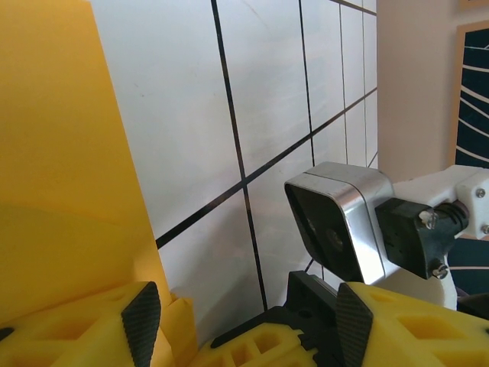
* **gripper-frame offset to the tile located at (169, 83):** Left by 29 millimetres / up by 57 millimetres / forward by 45 millimetres
